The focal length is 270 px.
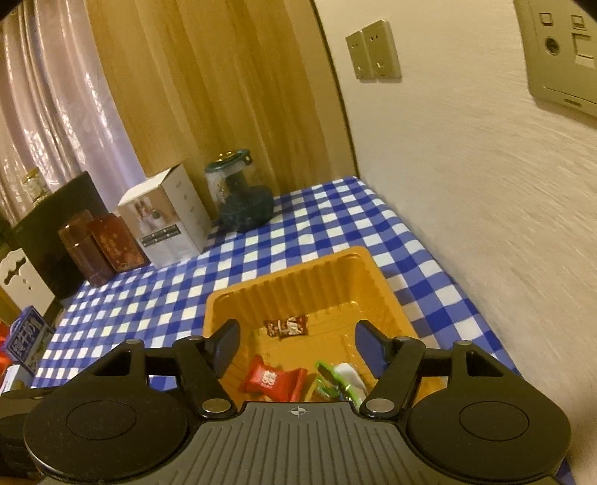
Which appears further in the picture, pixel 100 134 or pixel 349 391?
pixel 100 134

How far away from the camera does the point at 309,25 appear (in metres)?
0.459

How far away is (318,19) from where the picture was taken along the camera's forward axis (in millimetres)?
451

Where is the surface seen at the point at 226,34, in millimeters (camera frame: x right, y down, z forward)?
(-154, -489, 449)

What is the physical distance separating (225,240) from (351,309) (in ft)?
1.175

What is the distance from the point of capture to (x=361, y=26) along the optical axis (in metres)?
0.312

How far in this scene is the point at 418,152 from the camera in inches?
13.27

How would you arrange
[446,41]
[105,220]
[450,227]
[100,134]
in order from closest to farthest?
1. [446,41]
2. [450,227]
3. [105,220]
4. [100,134]

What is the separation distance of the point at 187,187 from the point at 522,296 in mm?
645

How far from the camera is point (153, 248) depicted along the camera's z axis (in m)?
0.572

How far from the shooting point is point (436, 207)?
340 millimetres

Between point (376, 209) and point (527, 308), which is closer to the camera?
point (527, 308)

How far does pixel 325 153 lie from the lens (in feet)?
2.121

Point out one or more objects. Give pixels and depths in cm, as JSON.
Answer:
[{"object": "pale sweet", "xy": [350, 375], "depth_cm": 25.9}, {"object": "jar", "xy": [238, 198], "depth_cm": 55.3}, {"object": "green wrapper", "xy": [328, 381], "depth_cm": 25.5}, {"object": "red candy", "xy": [274, 381], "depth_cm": 27.2}, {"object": "brown candy", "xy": [286, 325], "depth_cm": 35.2}]

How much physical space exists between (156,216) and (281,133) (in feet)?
1.102

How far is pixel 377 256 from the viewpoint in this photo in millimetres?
422

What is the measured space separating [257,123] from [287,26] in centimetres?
24.7

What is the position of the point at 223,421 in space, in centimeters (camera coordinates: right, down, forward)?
(-1.6, 3.5, 5.2)
